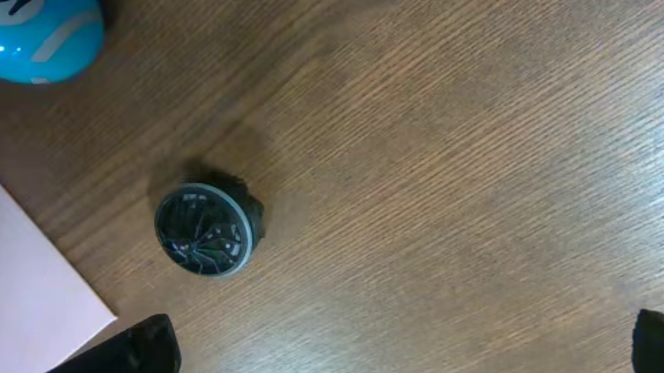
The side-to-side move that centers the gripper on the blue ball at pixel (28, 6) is 14.4 cm left.
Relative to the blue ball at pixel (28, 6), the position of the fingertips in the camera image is lower.
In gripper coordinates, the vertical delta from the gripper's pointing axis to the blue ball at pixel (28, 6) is 6.0 cm up.
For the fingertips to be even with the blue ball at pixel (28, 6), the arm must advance 11.4 cm.
